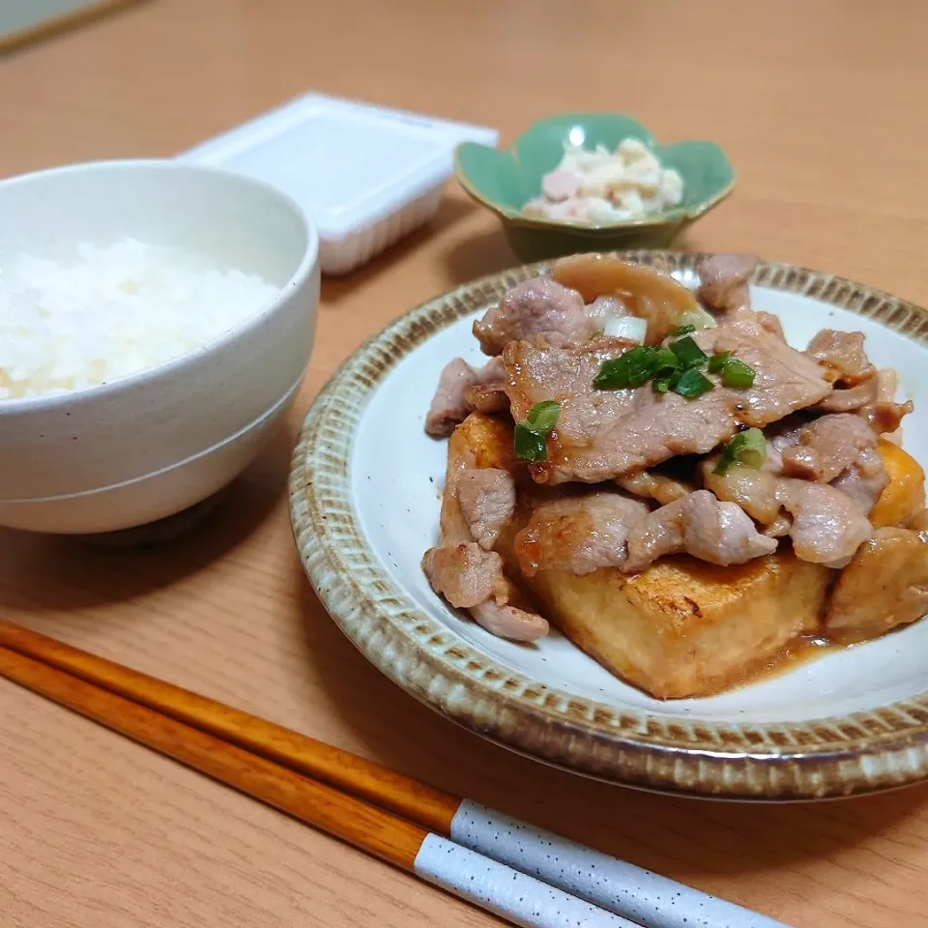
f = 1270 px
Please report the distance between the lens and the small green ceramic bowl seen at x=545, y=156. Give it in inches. 19.3 inches from the camera.
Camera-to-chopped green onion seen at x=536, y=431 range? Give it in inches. Its depth is about 12.0 inches.
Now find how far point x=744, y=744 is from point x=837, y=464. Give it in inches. Somewhere around 3.0 inches.
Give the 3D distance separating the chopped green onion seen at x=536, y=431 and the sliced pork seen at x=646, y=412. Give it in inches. roughly 1.1 inches
